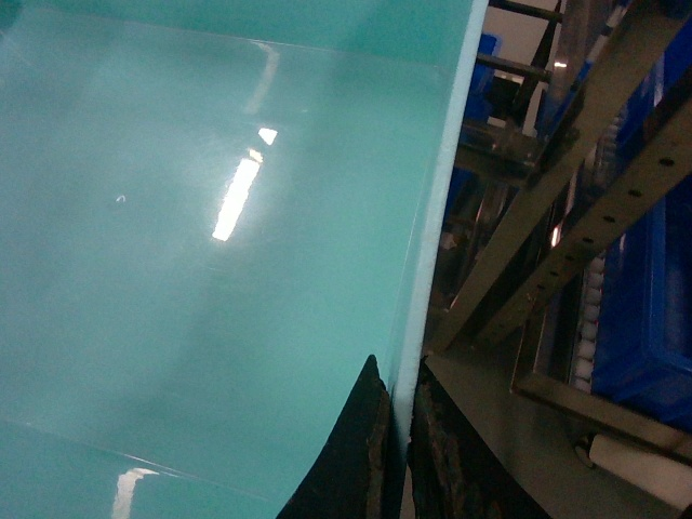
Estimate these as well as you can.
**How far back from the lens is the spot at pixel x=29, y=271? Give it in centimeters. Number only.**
21.0

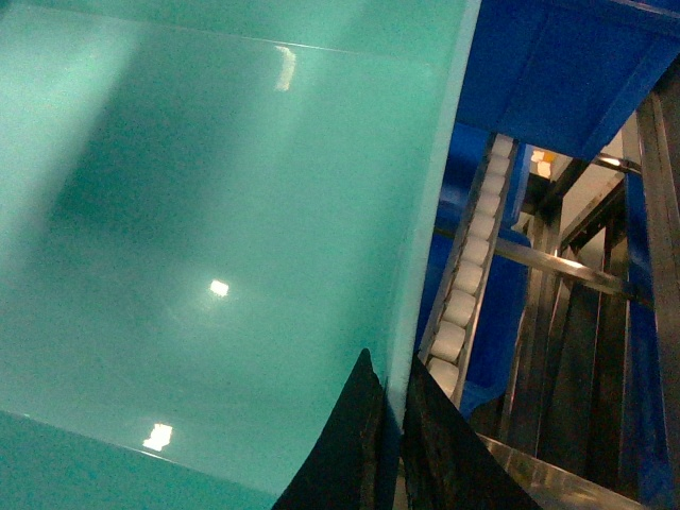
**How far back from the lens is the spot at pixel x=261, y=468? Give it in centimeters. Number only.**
16.3

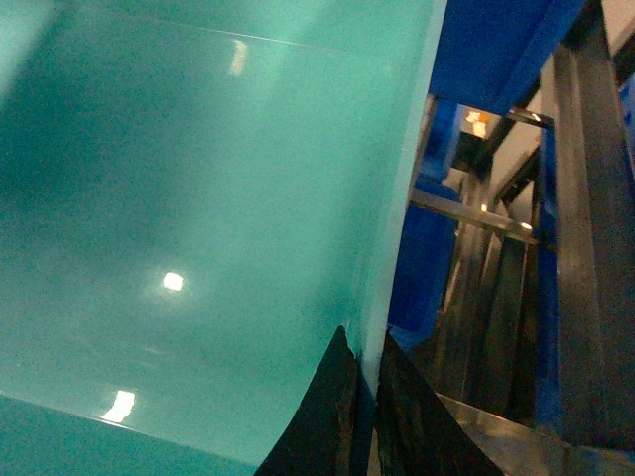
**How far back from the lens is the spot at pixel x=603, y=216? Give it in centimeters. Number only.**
38.8

